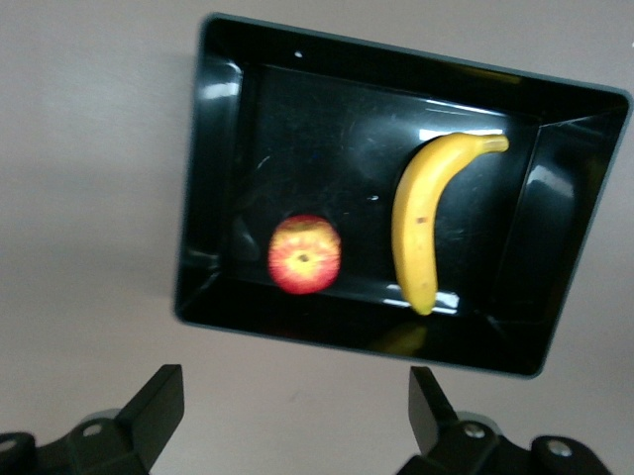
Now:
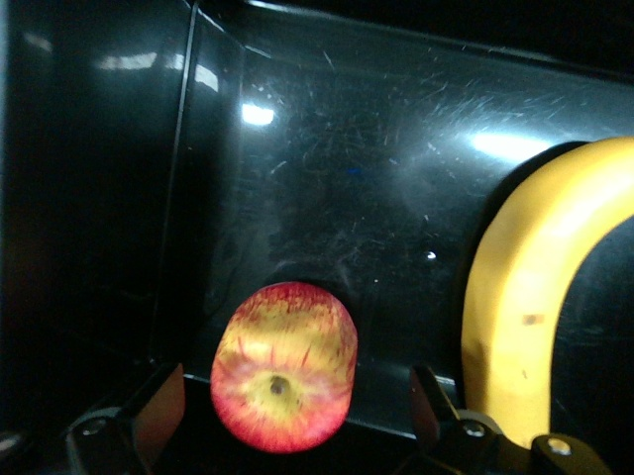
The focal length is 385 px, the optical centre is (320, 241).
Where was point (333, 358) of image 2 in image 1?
[330, 242]
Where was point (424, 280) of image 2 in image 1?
[372, 211]
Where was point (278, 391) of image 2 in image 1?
[304, 260]
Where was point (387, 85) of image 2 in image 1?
[345, 108]
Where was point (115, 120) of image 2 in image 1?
[214, 134]
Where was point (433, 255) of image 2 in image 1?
[375, 197]
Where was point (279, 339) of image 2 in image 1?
[304, 235]
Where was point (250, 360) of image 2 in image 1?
[290, 246]
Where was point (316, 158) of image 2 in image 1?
[310, 148]
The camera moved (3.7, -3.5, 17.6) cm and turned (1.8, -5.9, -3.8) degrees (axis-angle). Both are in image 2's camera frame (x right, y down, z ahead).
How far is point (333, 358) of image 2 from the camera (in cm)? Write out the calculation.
In image 1: (330, 242)
Lens distortion: small
Without the rotation = (330, 242) rotated by (-1.8, 5.9, 3.8) degrees = (369, 256)
Parallax in y = 256 - 358 = -102 px
Pixels from centre = 256 - 241 = 15 px
Depth = (focal length × move down - pixels from centre × move ahead) / parallax = (385 × (-3.5) - 15 × 17.6) / (-102) = (-1347.5 - 264) / (-102) = -1611.5 / (-102) = 15.8 cm
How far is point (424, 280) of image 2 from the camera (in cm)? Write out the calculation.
In image 1: (372, 211)
Lens distortion: small
Without the rotation = (372, 211) rotated by (-1.8, 5.9, 3.8) degrees = (414, 228)
Parallax in y = 228 - 280 = -52 px
Pixels from centre = 228 - 241 = -13 px
Depth = (focal length × move down - pixels from centre × move ahead) / parallax = (385 × (-3.5) - (-13) × 17.6) / (-52) = (-1347.5 - (-228.8)) / (-52) = -1118.7 / (-52) = 21.5 cm
